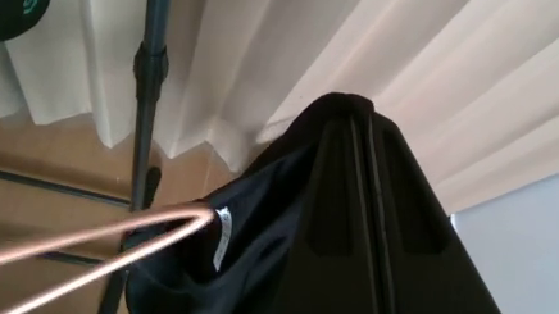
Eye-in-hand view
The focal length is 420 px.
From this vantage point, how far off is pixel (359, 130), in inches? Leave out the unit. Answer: 4
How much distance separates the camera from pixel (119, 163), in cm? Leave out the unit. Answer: 118
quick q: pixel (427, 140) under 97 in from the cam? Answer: Yes
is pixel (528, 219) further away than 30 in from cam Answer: Yes
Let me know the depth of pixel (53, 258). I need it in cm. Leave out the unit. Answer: 105
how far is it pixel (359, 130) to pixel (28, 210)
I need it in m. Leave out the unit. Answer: 1.15
